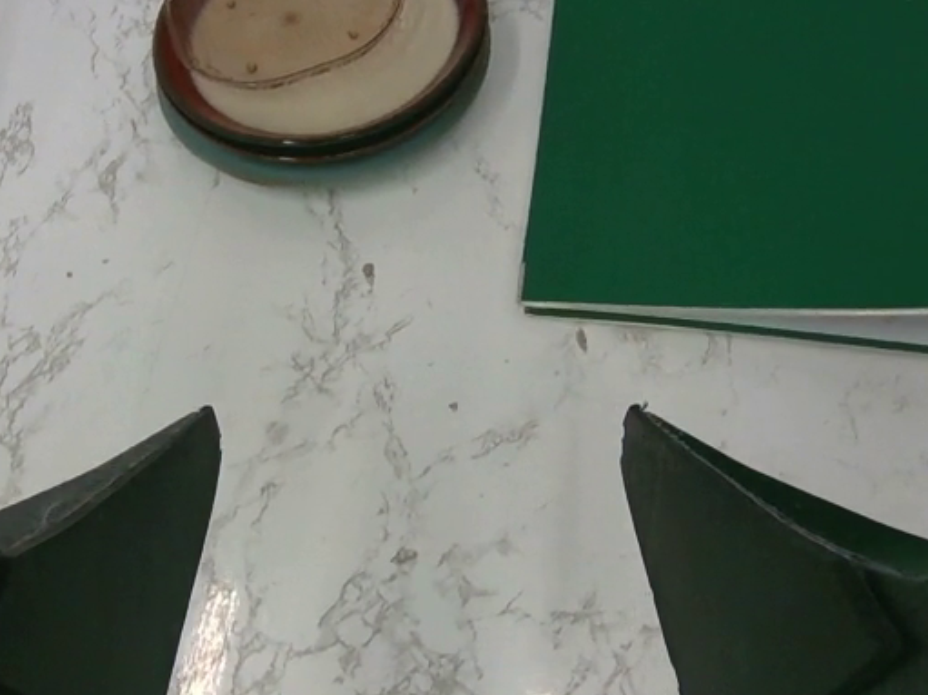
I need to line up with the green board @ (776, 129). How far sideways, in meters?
right: 0.198

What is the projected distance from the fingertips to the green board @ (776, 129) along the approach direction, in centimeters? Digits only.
25.8

